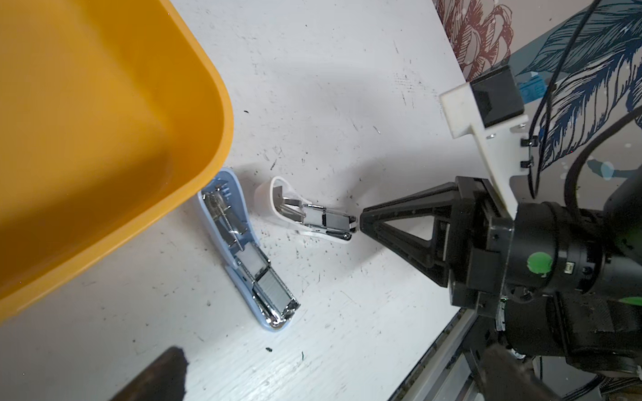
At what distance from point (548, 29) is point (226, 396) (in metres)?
0.687

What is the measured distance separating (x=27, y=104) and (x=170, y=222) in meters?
0.092

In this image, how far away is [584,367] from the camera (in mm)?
302

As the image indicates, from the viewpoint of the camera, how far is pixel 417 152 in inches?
15.74

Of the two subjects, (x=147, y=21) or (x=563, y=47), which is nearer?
(x=147, y=21)

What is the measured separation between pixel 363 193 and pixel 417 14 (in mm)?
393

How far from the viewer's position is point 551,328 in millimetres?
334

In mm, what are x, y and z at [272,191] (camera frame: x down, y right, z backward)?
(-7, -35, -223)

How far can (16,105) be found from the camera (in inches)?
6.43

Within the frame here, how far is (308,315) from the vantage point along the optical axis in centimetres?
23.6

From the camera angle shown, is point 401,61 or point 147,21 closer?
point 147,21

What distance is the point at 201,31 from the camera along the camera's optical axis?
0.808 ft

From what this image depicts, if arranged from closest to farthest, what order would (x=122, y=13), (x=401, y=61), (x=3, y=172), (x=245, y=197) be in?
1. (x=3, y=172)
2. (x=122, y=13)
3. (x=245, y=197)
4. (x=401, y=61)

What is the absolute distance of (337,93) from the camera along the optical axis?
1.080ft

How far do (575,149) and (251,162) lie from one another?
594mm

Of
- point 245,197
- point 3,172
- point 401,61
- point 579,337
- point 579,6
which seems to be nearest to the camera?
point 3,172

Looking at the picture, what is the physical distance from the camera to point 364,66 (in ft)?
1.239

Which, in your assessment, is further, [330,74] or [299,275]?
[330,74]

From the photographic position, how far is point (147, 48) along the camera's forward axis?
0.585 feet

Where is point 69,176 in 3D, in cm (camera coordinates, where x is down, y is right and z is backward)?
(-1.3, -13.5, -16.9)

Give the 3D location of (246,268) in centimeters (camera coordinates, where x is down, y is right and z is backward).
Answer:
(4.0, -4.7, -19.8)

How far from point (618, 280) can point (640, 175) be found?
0.213ft

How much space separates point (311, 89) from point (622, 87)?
52.4cm
